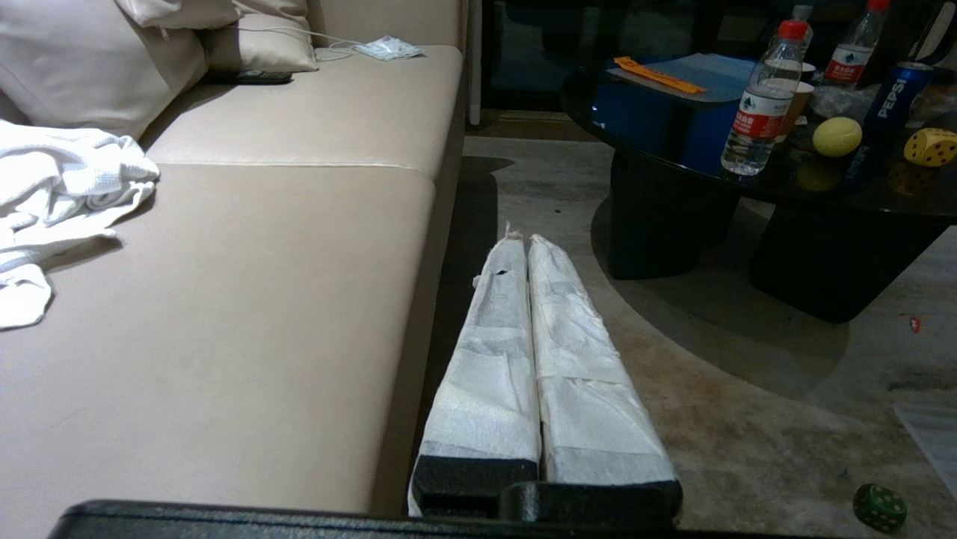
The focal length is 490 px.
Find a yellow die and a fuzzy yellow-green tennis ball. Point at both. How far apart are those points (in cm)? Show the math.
Yellow die: at (928, 147), depth ~ 78.3 cm
Fuzzy yellow-green tennis ball: at (837, 137), depth ~ 78.8 cm
Gap in the image plane ~ 14.4 cm
Depth gap = 78.8 - 78.3 = 0.5 cm
Distance = sqrt(gap in the image plane**2 + depth gap**2) = sqrt(14.4**2 + 0.5**2) = 14.4 cm
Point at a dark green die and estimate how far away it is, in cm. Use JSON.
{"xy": [881, 507], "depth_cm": 73.9}
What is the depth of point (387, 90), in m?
1.045
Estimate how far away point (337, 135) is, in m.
0.850
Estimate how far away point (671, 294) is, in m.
1.199
